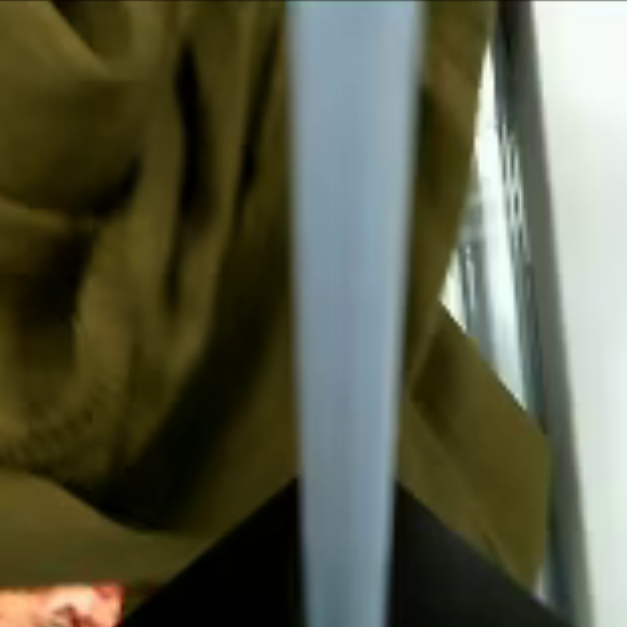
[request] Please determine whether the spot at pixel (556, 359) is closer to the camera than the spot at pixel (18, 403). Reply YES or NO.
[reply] NO.
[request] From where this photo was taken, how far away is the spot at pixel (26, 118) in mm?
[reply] Roughly 164 millimetres from the viewpoint.
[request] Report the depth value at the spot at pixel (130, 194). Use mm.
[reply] Depth: 187 millimetres.
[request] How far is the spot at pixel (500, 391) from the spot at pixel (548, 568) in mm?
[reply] Roughly 58 millimetres in a straight line.
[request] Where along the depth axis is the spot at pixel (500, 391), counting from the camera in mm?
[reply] Looks like 282 millimetres.
